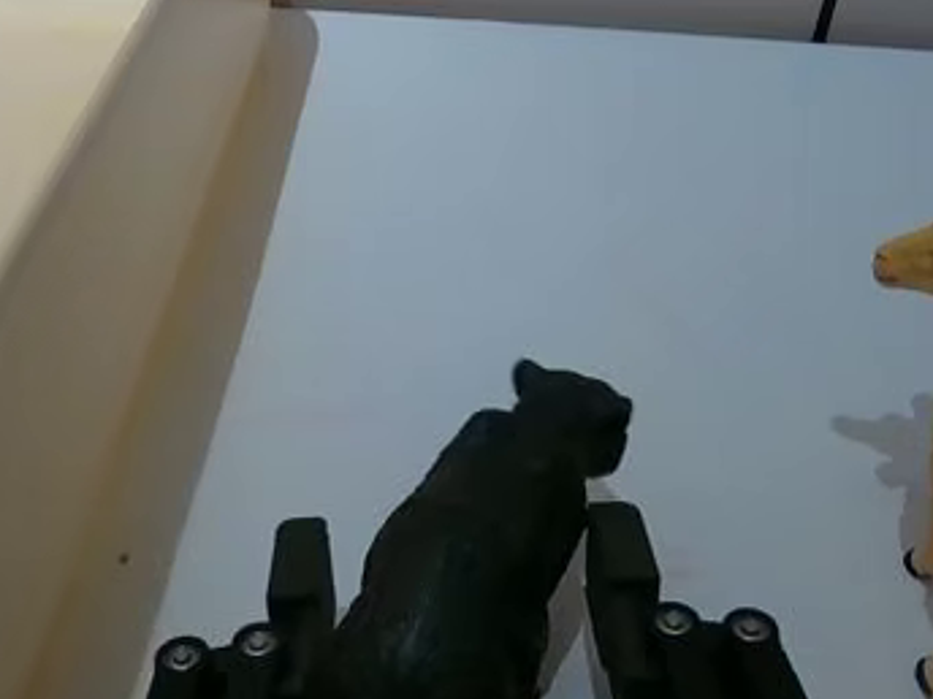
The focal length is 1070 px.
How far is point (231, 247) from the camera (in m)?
0.268
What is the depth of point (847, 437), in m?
0.231
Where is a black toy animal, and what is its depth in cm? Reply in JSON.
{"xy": [427, 665], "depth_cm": 14.2}
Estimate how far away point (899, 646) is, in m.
0.194
